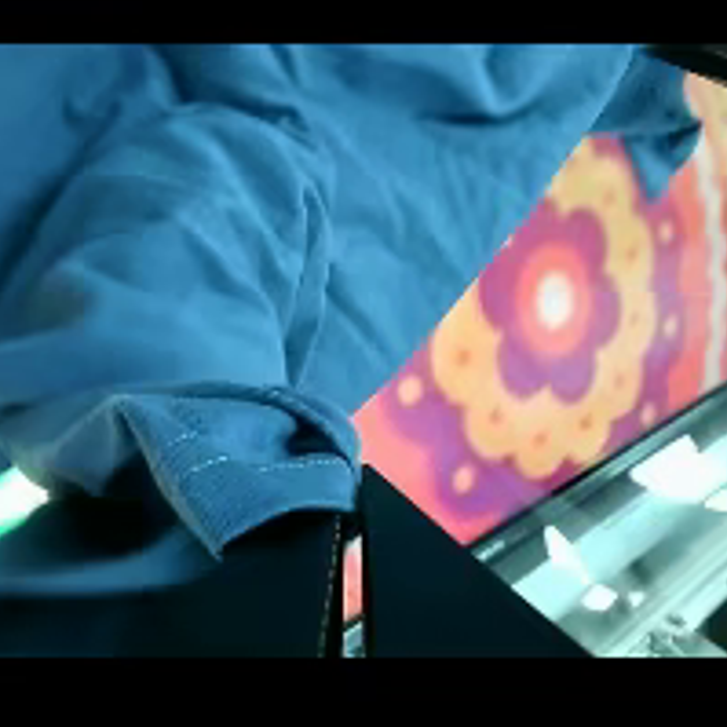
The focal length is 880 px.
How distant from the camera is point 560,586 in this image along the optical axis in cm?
55.8

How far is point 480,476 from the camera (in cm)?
51.9

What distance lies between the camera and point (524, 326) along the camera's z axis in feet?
1.721

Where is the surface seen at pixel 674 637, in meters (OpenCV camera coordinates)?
(0.211, 0.187, 0.600)

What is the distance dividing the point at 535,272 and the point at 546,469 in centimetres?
12.7

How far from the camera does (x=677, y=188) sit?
2.003 ft

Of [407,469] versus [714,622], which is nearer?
[407,469]

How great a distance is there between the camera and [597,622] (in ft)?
1.957

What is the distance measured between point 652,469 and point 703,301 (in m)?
0.131

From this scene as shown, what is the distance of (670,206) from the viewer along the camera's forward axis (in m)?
0.607

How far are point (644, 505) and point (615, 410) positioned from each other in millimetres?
73

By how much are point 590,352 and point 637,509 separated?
12.1cm

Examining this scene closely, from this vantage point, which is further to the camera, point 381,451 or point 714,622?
point 714,622

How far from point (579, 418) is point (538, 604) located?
0.121 metres

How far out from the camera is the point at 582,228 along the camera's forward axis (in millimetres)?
548

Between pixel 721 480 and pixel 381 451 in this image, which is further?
pixel 721 480

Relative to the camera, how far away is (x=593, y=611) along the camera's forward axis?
592 millimetres

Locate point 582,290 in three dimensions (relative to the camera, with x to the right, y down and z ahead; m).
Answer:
(0.138, -0.046, 0.556)

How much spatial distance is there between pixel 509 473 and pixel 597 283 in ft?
0.448

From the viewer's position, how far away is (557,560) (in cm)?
55.6

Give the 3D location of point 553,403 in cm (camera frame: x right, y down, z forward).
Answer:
(11.9, 2.5, 55.3)
